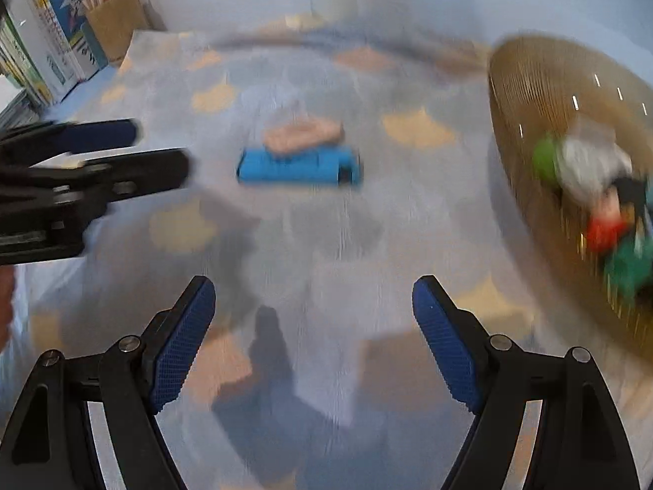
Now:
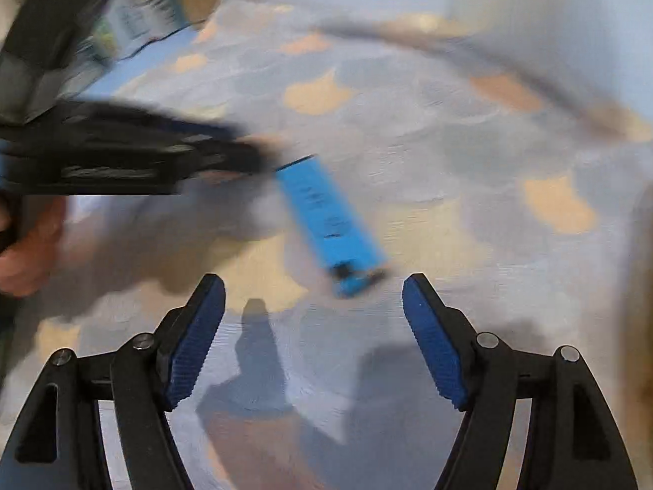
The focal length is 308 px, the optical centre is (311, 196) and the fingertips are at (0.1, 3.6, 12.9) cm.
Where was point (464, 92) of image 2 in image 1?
[329, 69]
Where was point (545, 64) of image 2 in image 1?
[397, 30]
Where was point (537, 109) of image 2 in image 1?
[393, 67]
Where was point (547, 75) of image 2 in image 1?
[400, 38]
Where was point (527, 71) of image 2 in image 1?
[381, 39]
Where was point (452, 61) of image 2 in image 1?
[319, 47]
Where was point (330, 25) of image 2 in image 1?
[222, 40]
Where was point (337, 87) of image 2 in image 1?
[230, 88]
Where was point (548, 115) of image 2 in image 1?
[403, 70]
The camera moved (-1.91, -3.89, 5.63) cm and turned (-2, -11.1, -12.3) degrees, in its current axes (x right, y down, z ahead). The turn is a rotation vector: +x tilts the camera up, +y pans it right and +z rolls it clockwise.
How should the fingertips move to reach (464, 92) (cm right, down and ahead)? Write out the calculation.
In image 1: (329, 69)
Lens distortion: too large to triangulate
Estimated depth ≈ 18.4 cm
Right of the camera ≈ 10.5 cm
Down from the camera ≈ -7.2 cm
Offset = (right, down, depth) − fingertips = (10.5, -7.2, 18.4) − (0.1, 3.6, 12.9) = (10.4, -10.8, 5.5) cm
If I closed now, would that point be between the fingertips? no
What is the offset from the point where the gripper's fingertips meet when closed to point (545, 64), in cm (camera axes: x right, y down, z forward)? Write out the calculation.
In image 1: (397, 30)
Lens distortion: too large to triangulate
Estimated depth ≈ 16.9 cm
Right of the camera ≈ 18.1 cm
Down from the camera ≈ -10.2 cm
Offset = (right, down, depth) − fingertips = (18.1, -10.2, 16.9) − (0.1, 3.6, 12.9) = (18.0, -13.8, 4.0) cm
If I closed now, would that point be between the fingertips? no
